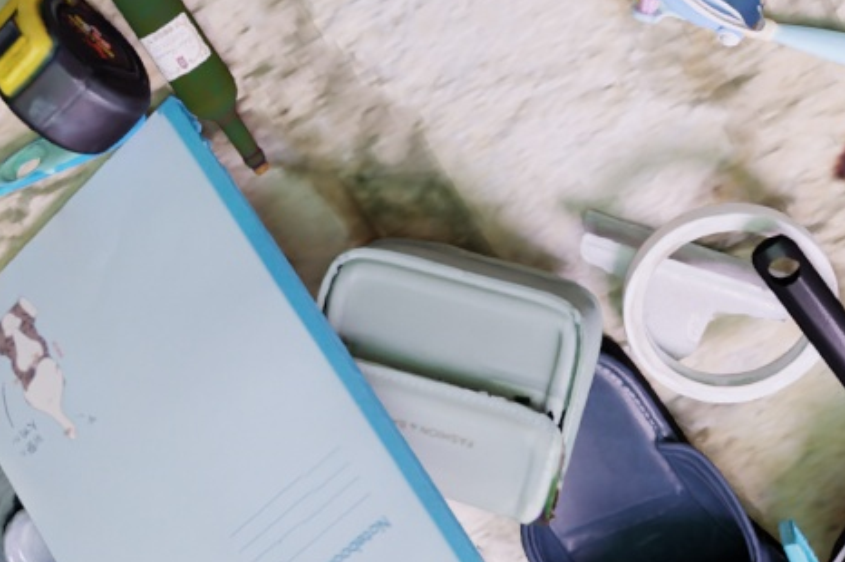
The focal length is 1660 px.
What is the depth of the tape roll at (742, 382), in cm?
72.8
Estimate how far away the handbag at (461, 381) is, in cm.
72.7
